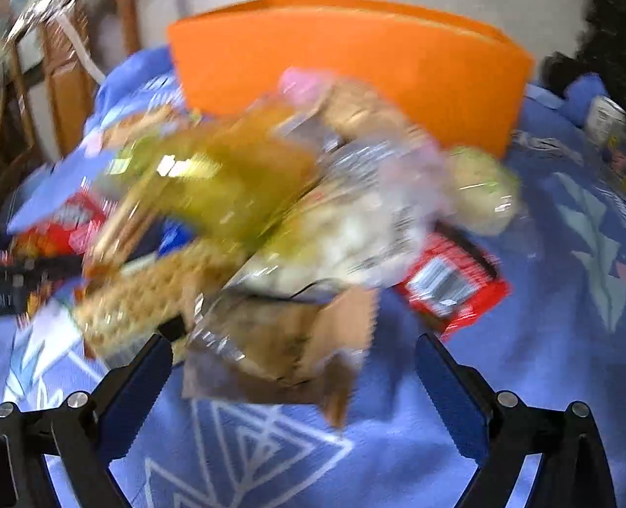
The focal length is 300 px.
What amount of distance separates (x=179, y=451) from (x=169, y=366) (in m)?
0.051

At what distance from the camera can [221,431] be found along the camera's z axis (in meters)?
0.117

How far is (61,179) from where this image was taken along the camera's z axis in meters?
0.248

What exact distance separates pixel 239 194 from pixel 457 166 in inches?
5.70

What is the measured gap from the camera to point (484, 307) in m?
0.136

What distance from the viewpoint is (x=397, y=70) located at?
18.7cm

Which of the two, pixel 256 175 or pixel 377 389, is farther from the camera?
pixel 377 389

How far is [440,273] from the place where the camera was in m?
0.144

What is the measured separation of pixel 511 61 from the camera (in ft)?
0.462

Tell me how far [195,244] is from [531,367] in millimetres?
188

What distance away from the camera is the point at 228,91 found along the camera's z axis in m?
0.263

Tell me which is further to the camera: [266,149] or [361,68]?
[361,68]

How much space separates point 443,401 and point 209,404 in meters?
0.103

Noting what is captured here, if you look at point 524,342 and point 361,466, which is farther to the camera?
point 524,342

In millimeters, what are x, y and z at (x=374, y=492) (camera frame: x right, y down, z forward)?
(28, 101, 97)

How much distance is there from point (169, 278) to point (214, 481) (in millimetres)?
96

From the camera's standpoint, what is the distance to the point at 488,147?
0.658 ft

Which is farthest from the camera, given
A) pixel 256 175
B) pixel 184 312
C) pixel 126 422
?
pixel 184 312

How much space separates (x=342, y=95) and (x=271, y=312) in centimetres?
11.8

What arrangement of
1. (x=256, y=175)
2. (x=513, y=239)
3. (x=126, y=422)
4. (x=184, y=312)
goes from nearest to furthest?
(x=126, y=422) < (x=256, y=175) < (x=184, y=312) < (x=513, y=239)

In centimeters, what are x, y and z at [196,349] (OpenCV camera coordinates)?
(-4.9, 4.1, 11.7)

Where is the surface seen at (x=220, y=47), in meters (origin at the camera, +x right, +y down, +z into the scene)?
(-0.083, -0.192, 0.223)

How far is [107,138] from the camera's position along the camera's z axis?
25.8cm
